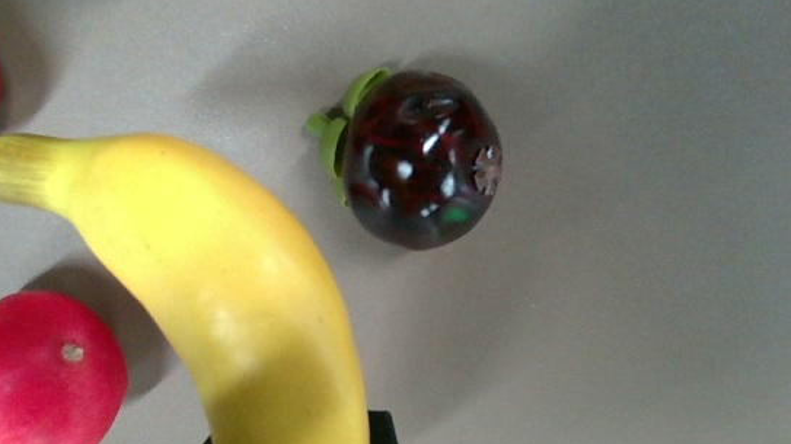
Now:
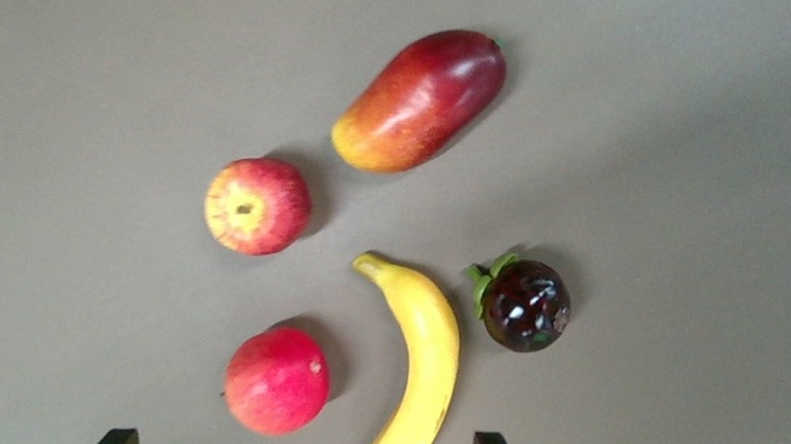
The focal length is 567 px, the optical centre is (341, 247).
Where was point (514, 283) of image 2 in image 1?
[388, 117]
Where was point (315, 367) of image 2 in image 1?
[73, 353]
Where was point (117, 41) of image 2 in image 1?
out of view
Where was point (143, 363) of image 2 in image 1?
out of view
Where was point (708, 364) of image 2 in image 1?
[734, 204]
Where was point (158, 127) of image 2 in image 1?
out of view
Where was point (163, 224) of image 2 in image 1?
out of view
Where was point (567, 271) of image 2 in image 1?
[483, 90]
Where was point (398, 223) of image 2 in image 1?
[172, 63]
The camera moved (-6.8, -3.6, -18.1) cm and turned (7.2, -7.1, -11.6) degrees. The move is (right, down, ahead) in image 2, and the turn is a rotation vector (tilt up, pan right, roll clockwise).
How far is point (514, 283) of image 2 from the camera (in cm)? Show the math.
Same point in image 1: (388, 117)
Lens distortion: small
Corrected for the turn = (388, 117) rotated by (-7.2, 7.1, 11.6) degrees = (476, 207)
Disparity in y = 207 - 283 = -76 px
Pixels from centre = 207 - 247 = -40 px
Depth = (focal length * move down - pixels from centre * move ahead) / disparity = (567 * (-3.6) - (-40) * (-18.1)) / (-76) = (-2041.2 - 724) / (-76) = -2765.2 / (-76) = 36.4 cm
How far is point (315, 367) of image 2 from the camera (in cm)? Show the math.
Same point in image 1: (73, 353)
Lens distortion: small
Corrected for the turn = (73, 353) rotated by (-7.2, 7.1, 11.6) degrees = (127, 372)
Disparity in x = 127 - 315 = -188 px
Pixels from centre = 127 - 341 = -214 px
Depth = (focal length * move right - pixels from centre * move ahead) / disparity = (567 * (-6.8) - (-214) * (-18.1)) / (-188) = (-3855.6 - 3873.4) / (-188) = -7729 / (-188) = 41.1 cm
